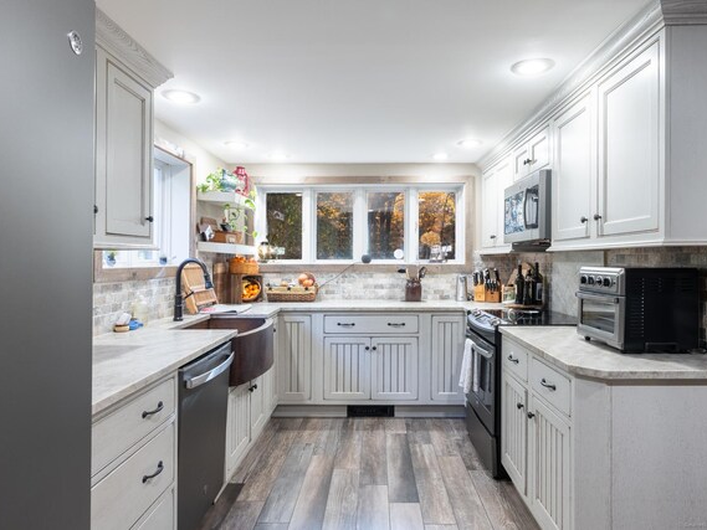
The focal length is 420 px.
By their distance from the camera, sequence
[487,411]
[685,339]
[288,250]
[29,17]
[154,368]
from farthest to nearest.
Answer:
[288,250]
[487,411]
[685,339]
[154,368]
[29,17]

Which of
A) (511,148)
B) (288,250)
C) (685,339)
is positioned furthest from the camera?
(288,250)

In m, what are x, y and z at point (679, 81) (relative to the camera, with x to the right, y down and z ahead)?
(1.16, -0.66, 1.52)

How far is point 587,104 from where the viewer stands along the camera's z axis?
81.0 inches

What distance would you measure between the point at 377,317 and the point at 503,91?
191 cm

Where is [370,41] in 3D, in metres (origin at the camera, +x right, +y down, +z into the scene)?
(0.07, -0.95, 1.78)

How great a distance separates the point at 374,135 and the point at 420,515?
8.06ft

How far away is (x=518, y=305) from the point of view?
10.9ft

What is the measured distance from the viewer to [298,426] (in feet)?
11.0

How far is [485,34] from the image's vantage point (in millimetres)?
1727

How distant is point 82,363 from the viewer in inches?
33.9

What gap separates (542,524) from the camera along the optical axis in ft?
6.26

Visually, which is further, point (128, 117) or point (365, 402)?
point (365, 402)

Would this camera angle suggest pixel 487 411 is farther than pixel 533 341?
Yes

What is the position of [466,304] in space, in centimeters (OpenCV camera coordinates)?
(97, 34, 361)

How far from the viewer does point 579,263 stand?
9.29 ft

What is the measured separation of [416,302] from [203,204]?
2040 mm

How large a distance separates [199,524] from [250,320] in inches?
50.7

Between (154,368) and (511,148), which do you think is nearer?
(154,368)

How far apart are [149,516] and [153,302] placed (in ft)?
4.75

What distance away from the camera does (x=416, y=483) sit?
8.06ft

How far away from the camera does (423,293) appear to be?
4.05 meters

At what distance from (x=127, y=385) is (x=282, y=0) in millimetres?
1410
